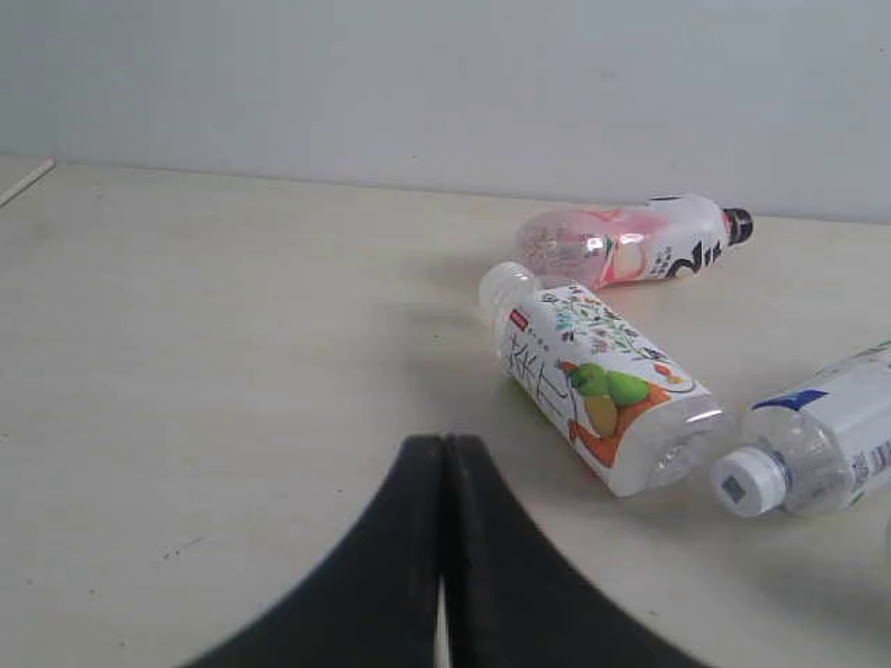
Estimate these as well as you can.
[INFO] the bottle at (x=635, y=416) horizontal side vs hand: Right.
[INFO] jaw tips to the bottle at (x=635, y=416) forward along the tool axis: 0.189m.
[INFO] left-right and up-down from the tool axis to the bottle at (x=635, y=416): Right: 0.091m and down: 0.095m.
